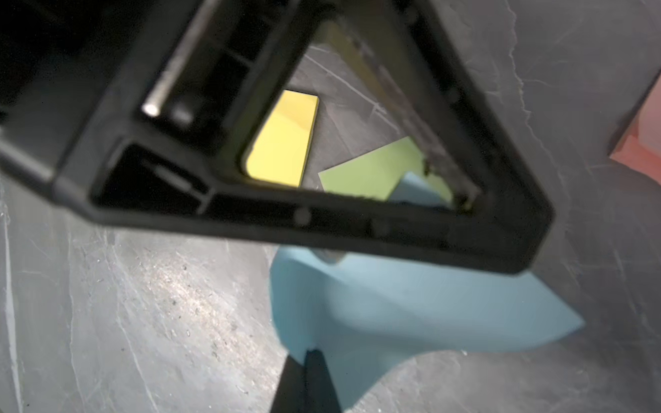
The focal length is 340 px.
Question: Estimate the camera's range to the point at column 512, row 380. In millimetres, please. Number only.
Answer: 213

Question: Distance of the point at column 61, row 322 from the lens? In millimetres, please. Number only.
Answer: 231

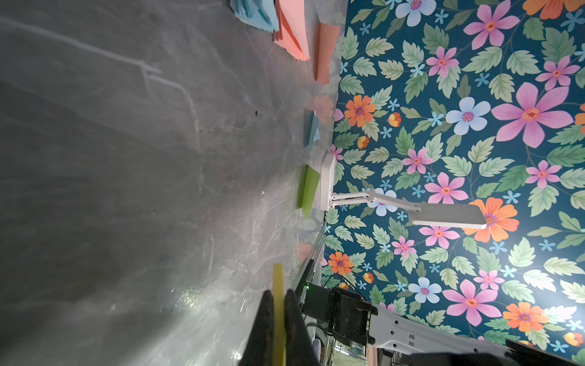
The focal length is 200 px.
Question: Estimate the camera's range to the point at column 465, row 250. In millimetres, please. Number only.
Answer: 611

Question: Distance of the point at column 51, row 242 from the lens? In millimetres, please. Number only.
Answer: 70

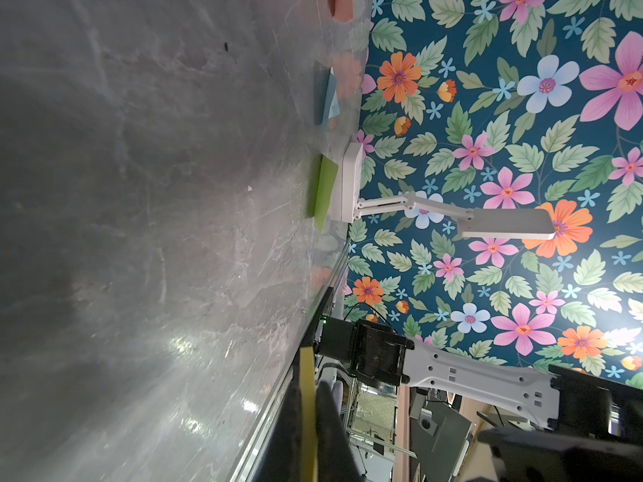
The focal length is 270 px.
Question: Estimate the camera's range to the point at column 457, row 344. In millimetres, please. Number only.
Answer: 772

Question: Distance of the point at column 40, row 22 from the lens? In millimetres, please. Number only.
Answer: 71

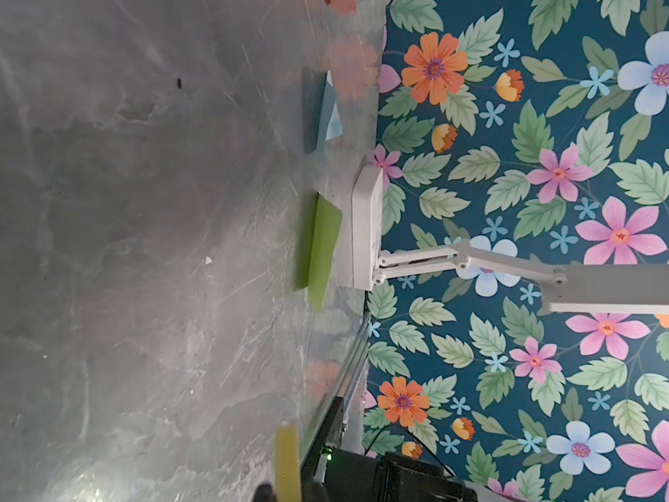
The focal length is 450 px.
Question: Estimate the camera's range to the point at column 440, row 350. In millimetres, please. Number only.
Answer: 755

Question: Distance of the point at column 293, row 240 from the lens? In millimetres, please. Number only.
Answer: 332

